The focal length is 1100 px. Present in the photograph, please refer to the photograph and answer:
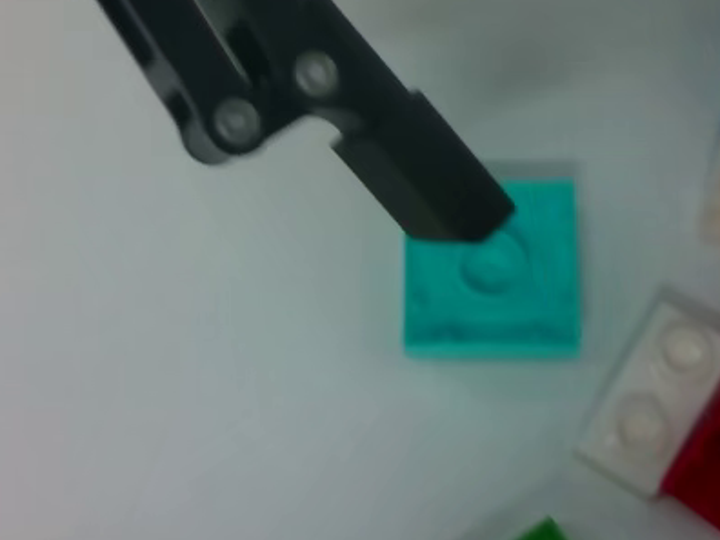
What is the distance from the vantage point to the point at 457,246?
20.1cm

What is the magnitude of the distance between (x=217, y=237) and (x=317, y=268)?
2.0 centimetres

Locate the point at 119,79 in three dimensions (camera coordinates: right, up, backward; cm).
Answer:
(-4.8, 3.8, -22.3)

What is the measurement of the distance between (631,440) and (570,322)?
0.024 metres

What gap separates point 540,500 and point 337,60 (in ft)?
0.328

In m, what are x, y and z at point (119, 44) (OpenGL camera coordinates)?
(-0.048, 0.045, -0.225)

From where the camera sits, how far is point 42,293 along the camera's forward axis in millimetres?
213

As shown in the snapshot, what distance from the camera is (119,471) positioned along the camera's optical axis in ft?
0.668

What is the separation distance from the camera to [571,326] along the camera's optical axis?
0.196 m

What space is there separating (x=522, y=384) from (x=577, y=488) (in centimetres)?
2.1

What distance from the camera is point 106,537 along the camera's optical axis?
7.90 inches

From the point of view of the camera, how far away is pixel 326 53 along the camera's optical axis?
0.130 m

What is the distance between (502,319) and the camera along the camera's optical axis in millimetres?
197

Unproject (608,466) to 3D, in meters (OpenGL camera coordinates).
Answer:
(0.044, -0.035, -0.194)

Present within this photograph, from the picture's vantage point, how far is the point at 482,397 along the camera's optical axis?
7.96 inches

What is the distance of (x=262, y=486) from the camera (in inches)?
7.91

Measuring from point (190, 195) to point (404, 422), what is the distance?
6.1cm

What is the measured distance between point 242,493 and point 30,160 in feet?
0.254
